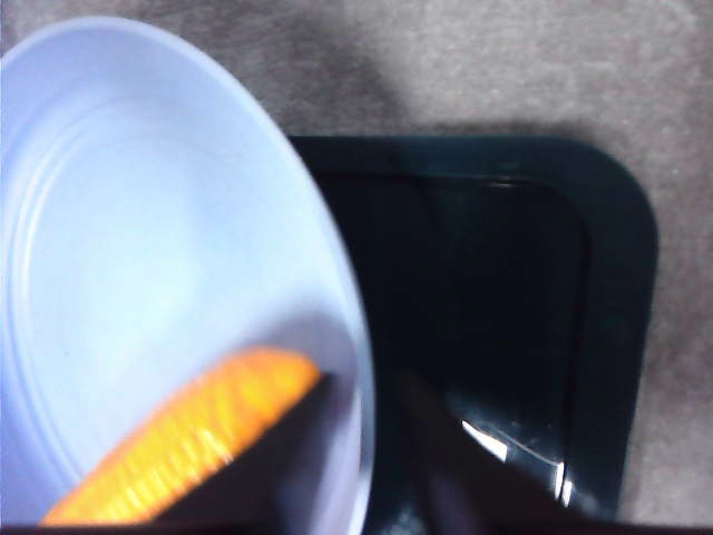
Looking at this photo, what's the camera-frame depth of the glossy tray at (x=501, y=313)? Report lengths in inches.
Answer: The camera is 4.8 in from the glossy tray at (x=501, y=313).
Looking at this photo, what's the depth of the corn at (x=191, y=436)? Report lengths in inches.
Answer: The camera is 4.5 in from the corn at (x=191, y=436).
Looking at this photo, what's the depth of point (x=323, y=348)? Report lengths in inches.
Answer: The camera is 5.1 in from point (x=323, y=348).
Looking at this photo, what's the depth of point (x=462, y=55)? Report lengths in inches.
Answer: The camera is 4.9 in from point (x=462, y=55).
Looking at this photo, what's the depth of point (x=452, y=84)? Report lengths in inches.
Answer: The camera is 5.0 in from point (x=452, y=84).
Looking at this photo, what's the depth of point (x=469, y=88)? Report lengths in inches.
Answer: The camera is 4.9 in from point (x=469, y=88).
